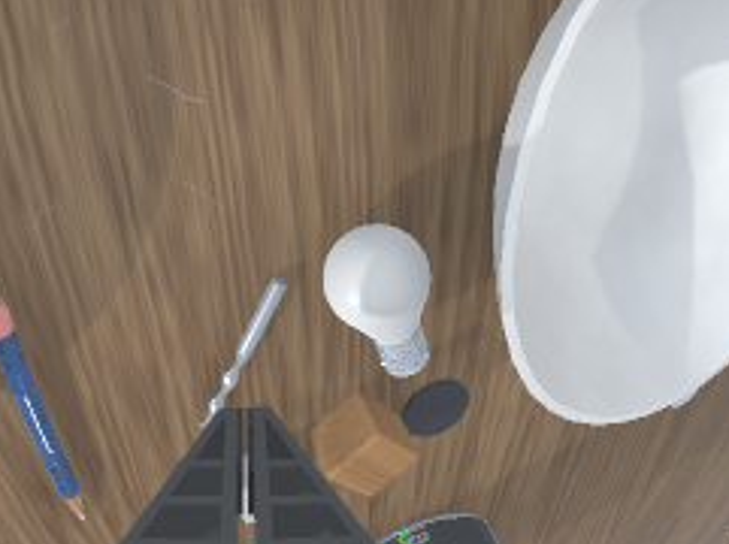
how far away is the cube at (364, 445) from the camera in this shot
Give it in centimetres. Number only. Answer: 16.6
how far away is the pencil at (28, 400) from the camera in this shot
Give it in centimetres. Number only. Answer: 13.6
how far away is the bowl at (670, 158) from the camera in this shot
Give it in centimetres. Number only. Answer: 17.7
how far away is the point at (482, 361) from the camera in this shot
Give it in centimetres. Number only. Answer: 19.6
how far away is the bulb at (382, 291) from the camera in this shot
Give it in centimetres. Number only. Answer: 13.3
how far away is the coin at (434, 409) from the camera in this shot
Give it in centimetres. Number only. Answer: 19.8
